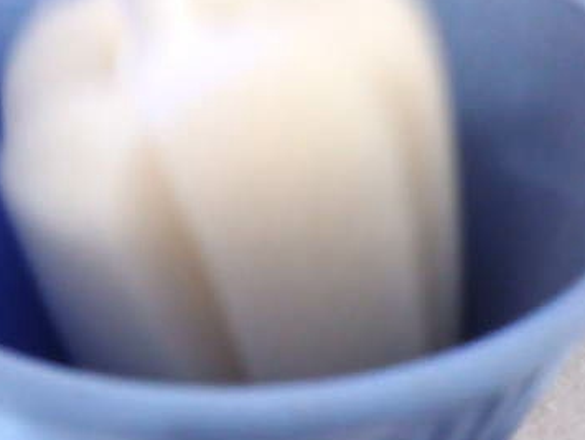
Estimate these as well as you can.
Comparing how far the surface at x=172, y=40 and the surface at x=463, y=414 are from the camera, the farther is the surface at x=172, y=40.
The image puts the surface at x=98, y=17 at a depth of 0.099 meters.
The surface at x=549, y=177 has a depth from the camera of 0.091 meters.
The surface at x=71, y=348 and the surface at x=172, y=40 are 0.048 meters apart.
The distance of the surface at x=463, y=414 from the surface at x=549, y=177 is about 0.040 meters.
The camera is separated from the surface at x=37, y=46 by 0.097 meters.
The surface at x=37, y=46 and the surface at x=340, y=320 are 0.055 meters apart.
